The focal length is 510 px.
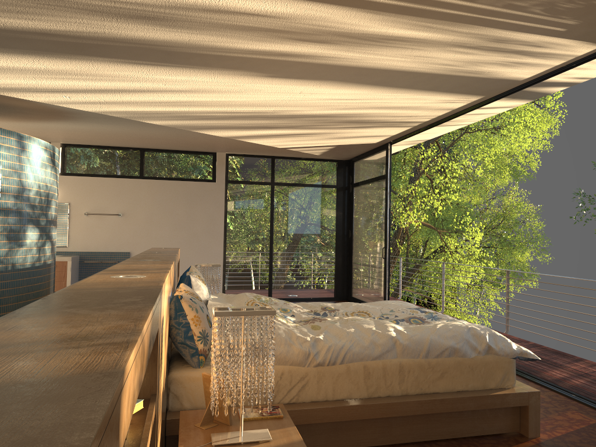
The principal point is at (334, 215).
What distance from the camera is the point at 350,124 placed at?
5.36m

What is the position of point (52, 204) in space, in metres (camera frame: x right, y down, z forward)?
(-1.90, -0.08, 3.47)

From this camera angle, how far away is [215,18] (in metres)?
2.15

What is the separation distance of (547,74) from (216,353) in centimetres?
348

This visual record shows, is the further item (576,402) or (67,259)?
(67,259)

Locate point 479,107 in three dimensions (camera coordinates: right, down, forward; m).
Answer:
(1.47, -1.10, 5.21)

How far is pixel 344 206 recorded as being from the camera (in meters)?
9.12

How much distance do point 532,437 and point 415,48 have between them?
93.1 inches

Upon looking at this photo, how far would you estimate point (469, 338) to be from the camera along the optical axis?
3.09m

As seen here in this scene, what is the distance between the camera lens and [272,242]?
28.7 ft

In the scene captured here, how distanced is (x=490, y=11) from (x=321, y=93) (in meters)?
1.53

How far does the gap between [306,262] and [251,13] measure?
6.95m

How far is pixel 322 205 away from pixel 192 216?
221cm

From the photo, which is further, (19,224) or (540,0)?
(19,224)

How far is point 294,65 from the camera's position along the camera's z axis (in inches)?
117

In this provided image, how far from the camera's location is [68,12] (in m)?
1.92

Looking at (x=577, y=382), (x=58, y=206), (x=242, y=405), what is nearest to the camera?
(x=242, y=405)

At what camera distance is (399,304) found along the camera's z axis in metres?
4.24

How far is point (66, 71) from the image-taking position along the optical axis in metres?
2.58

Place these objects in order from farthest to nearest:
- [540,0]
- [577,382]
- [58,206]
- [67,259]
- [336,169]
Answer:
[336,169] → [58,206] → [67,259] → [577,382] → [540,0]

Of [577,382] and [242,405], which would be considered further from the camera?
[577,382]

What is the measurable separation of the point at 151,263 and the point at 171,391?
0.83 meters

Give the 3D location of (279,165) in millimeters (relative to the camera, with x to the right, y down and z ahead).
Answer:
(-942, -862, 8830)
